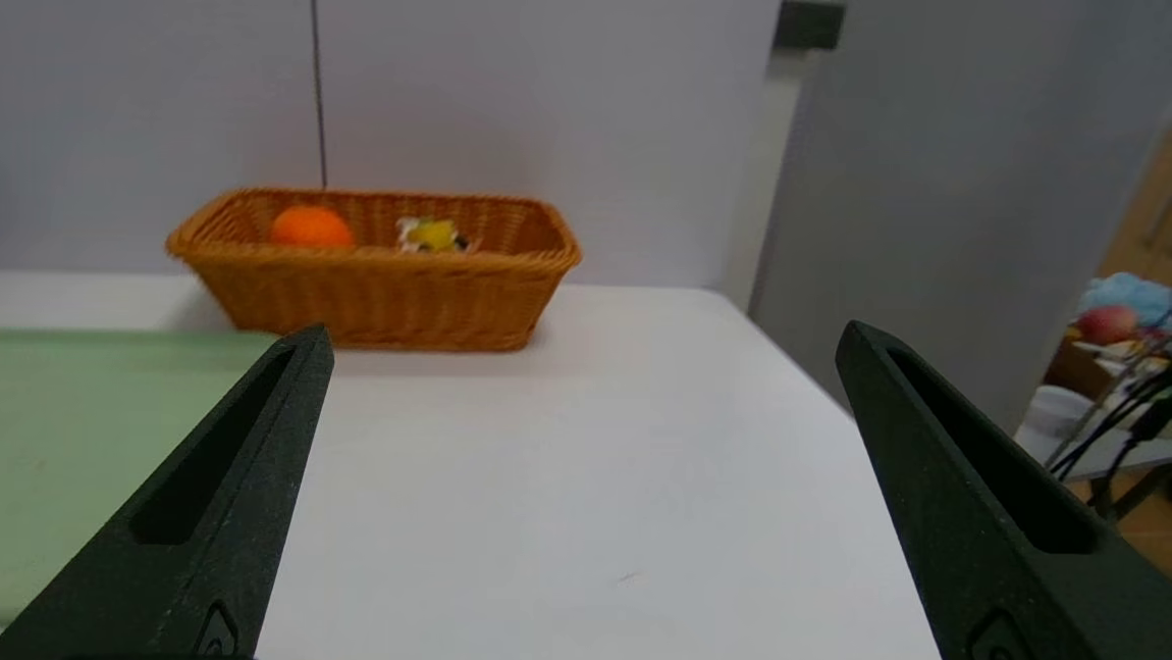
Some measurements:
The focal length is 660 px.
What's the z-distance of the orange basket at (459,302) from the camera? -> ~47.9 cm
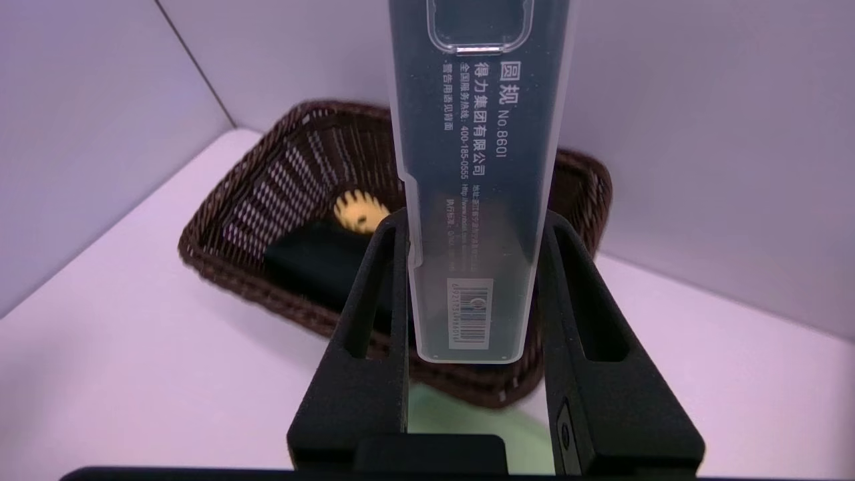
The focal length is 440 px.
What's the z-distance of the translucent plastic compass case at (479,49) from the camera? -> ~8.0 cm
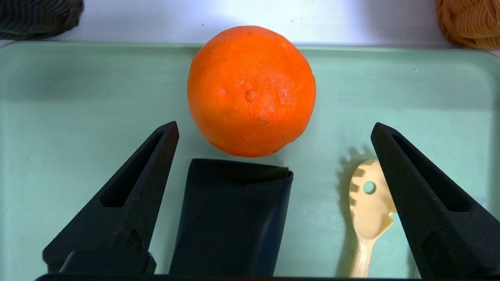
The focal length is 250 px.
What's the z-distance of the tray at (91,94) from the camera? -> ~19.0 cm
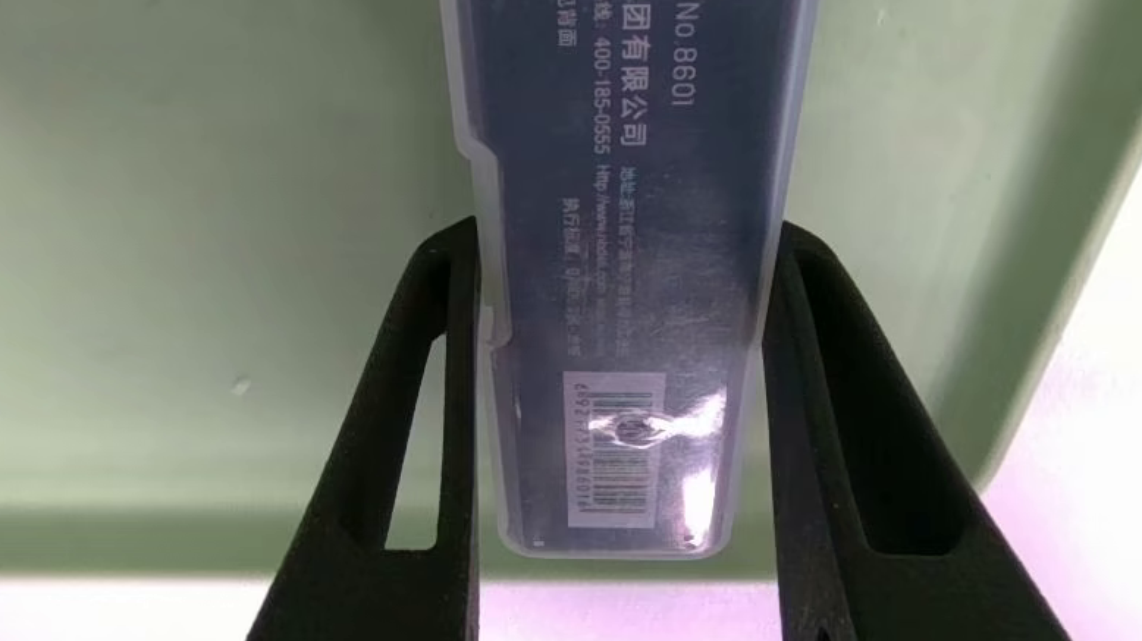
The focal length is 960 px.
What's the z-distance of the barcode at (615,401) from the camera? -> ~11.9 cm
